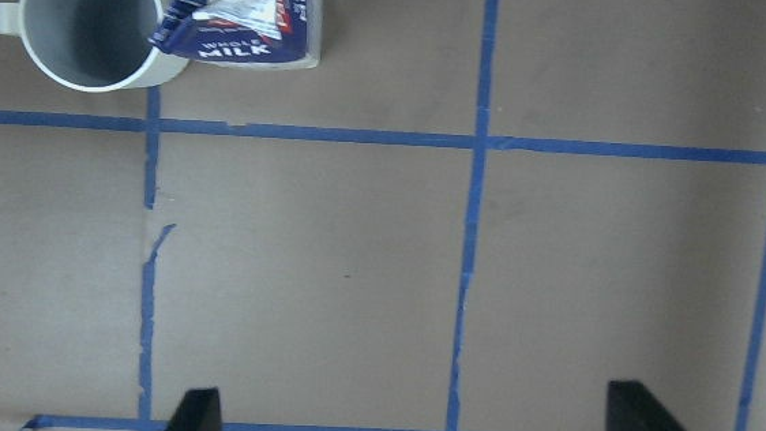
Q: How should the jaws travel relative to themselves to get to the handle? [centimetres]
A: left 22.5 centimeters, up 12.6 centimeters, forward 23.2 centimeters
